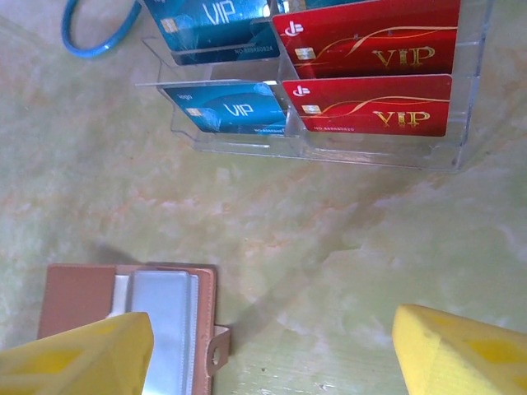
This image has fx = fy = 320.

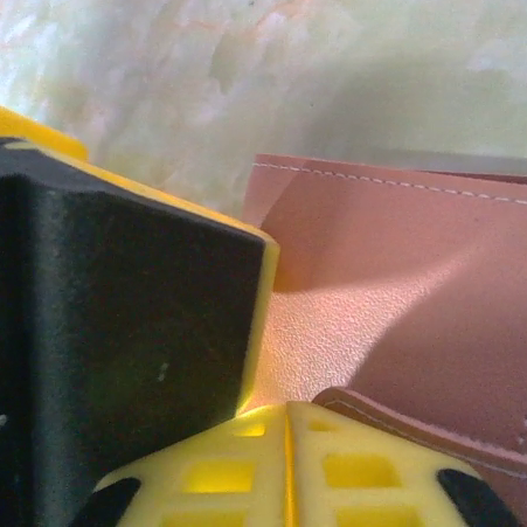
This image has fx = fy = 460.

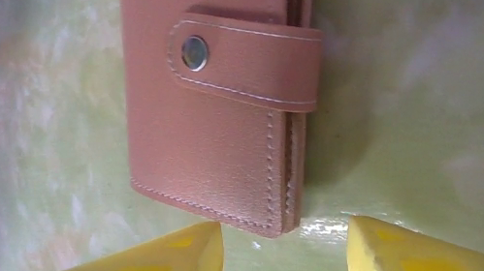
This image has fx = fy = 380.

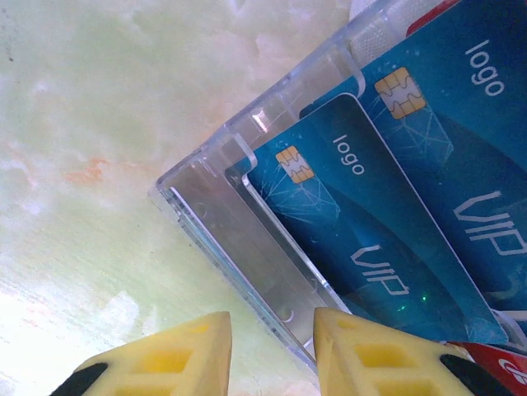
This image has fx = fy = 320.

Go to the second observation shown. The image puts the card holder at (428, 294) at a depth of 3.5 inches.
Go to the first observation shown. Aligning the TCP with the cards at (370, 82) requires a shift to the right.
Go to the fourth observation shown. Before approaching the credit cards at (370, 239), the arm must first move 1.2 inches right and 0.8 inches up.
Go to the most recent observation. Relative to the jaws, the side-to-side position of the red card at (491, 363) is 2.7 inches right.
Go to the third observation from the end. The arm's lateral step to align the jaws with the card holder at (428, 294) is 1.1 inches right.
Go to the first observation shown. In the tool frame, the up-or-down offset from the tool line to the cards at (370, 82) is 2.3 inches up.
